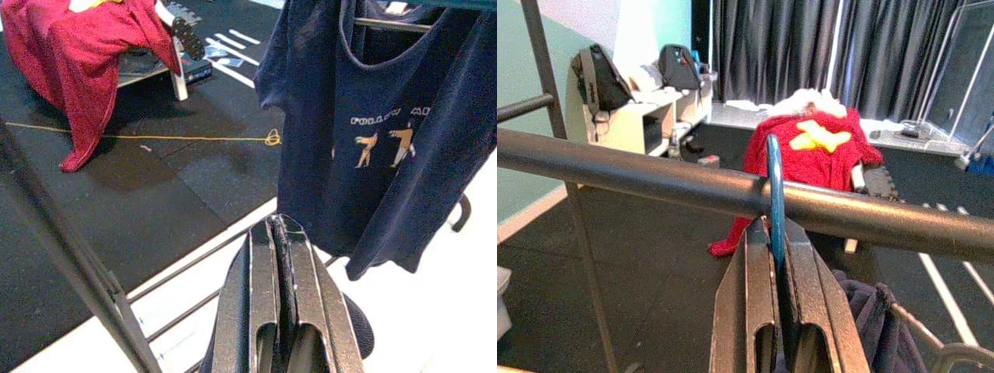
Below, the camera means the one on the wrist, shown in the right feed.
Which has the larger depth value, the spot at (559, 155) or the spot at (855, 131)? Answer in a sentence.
The farther one is the spot at (855, 131).
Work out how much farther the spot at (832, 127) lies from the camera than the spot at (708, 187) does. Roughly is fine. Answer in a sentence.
Depth difference is 120 cm.
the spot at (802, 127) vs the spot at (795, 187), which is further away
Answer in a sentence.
The spot at (802, 127) is deeper.
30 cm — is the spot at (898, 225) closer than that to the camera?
Yes.
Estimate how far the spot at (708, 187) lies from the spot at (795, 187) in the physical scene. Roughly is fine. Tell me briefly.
About 3 cm, straight-line.
